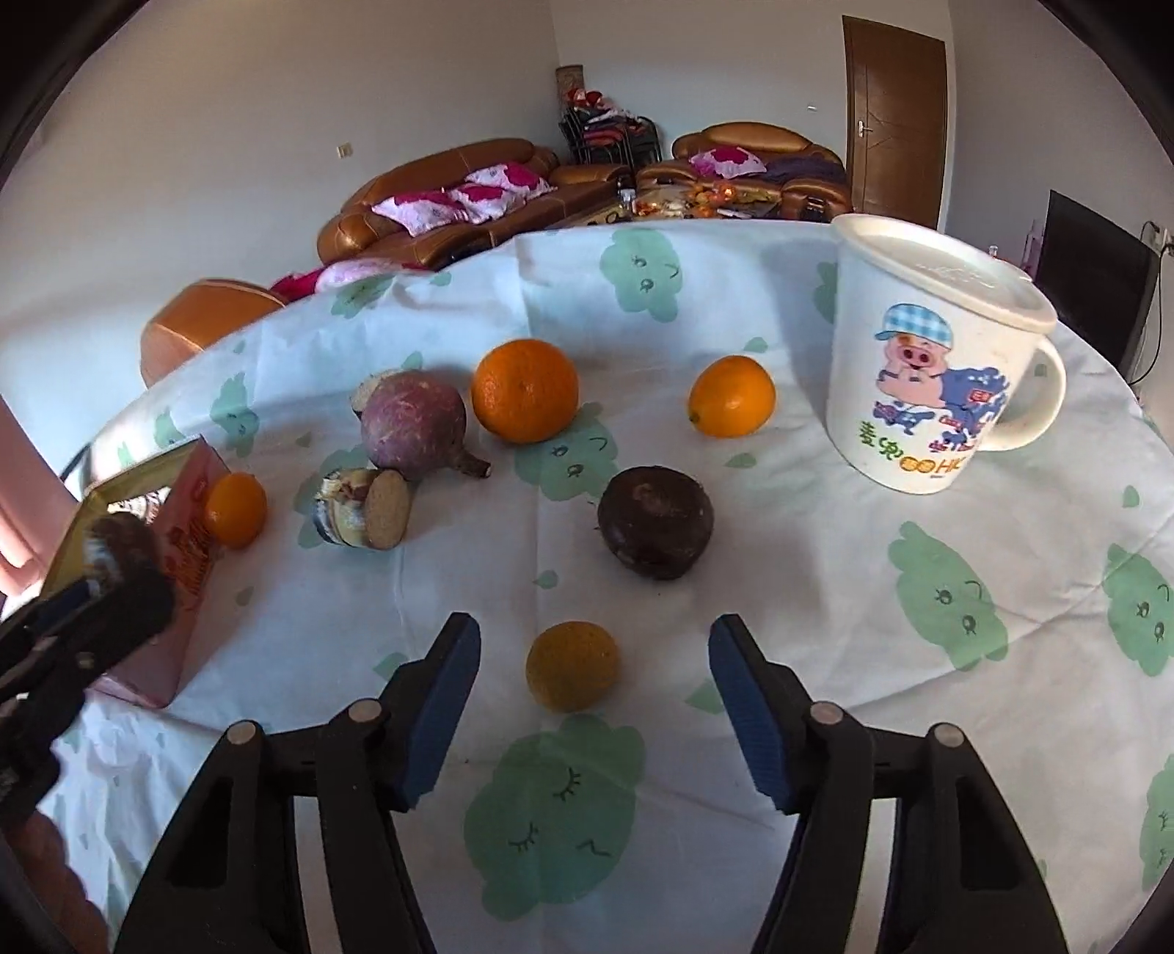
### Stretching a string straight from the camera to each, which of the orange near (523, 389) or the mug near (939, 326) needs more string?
The orange.

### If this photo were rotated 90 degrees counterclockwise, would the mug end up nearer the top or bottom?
Top.

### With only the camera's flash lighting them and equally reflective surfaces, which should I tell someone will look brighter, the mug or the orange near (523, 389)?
The mug.

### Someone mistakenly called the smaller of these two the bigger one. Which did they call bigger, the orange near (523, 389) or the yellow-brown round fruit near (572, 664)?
The yellow-brown round fruit.

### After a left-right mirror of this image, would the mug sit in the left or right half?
Left.

